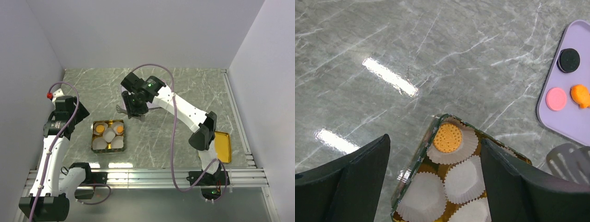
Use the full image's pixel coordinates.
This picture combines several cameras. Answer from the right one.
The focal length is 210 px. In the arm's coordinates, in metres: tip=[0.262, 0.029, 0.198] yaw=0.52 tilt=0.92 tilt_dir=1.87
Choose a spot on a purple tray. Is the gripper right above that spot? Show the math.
Purple tray: pixel (585, 134)
Where the gripper would land: (407, 128)
Error right in the picture ~ 0.359 m
Error up in the picture ~ -0.012 m
Picture right, in the arm's axes = (cos(yaw), sin(yaw)) = (cos(0.52), sin(0.52)) = (0.868, 0.497)
Picture up, in the arm's axes = (-sin(yaw), cos(yaw)) = (-0.497, 0.868)
Move = error right * picture right + error up * picture up = 0.359 * (0.868, 0.497) + (-0.012) * (-0.497, 0.868) = (0.318, 0.168) m
Target = tip + move = (0.262, 0.029) + (0.318, 0.168) = (0.580, 0.197) m
Length of the move = sqrt(0.318**2 + 0.168**2) = 0.360 m
Lined up (within 0.02 m)? 0.360 >= 0.02, so no
